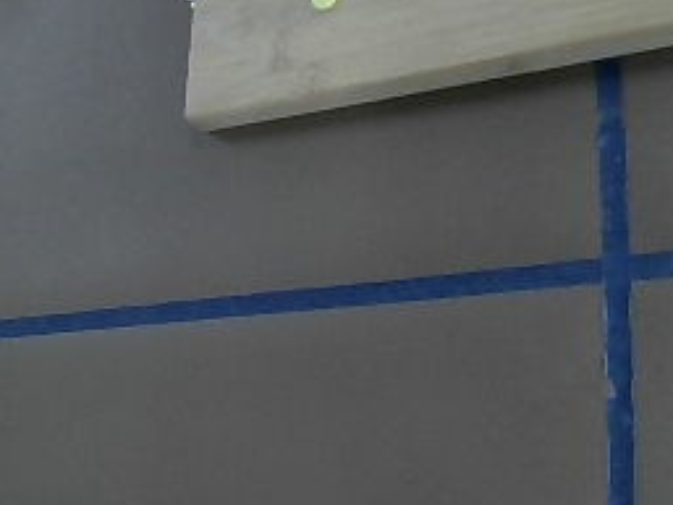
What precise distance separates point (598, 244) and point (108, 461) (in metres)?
0.238

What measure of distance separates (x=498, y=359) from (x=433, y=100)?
11.5 centimetres

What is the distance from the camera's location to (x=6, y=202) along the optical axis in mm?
621

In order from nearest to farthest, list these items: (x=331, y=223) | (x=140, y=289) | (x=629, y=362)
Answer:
(x=629, y=362) < (x=331, y=223) < (x=140, y=289)

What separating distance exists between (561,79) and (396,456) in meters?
0.160

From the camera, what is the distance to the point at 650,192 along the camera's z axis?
1.503ft

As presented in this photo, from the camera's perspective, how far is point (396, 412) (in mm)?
482

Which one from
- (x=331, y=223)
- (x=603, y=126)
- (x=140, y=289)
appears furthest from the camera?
(x=140, y=289)

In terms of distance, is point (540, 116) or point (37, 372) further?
point (37, 372)

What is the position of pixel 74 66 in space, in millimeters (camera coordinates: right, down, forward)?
(-136, -97, 622)

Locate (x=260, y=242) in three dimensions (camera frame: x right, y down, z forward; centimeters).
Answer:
(-3.4, -0.5, 53.6)

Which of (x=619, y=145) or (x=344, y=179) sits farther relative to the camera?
(x=344, y=179)

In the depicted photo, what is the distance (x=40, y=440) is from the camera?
1.863 feet

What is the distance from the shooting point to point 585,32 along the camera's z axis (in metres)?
0.470

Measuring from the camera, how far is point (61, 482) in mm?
555

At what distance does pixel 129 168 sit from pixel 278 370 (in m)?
0.138

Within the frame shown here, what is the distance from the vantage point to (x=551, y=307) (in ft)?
1.521

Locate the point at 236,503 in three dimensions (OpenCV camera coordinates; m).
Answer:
(-0.042, 0.106, 0.505)

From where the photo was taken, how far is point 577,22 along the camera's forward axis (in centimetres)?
47.2

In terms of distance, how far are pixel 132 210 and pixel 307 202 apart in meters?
0.098

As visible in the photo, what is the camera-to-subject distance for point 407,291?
0.495 m

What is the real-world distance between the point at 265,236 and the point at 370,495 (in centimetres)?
12.6
